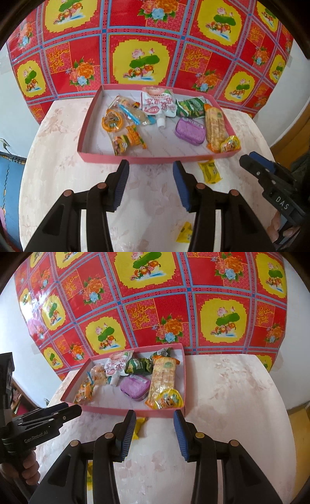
Input: How much distance separates the camera from the green packet seen at (191,108)?
Output: 8.4in.
Input: Could you estimate how far the pink tray seen at (135,159) is from the camera?
Output: 6.0in.
Input: What is the depth value of the yellow jelly cup seen at (230,144)?
Output: 7.2in.
Input: Next: point (240,78) or the purple case seen at (190,132), which is closer to the camera?
Output: The purple case seen at (190,132).
Input: Depth of point (137,101) from the viewer?
Output: 10.1in.
Input: Can you tell me whether the long yellow cracker pack seen at (215,126) or point (217,181) is closer to the camera?
Output: Point (217,181).
Input: How far does the purple case seen at (190,132) sit from the long yellow cracker pack seen at (215,126)?
Output: 2.2in.
Input: Which is farther out, point (188,38) or point (240,103)?
Output: Point (240,103).
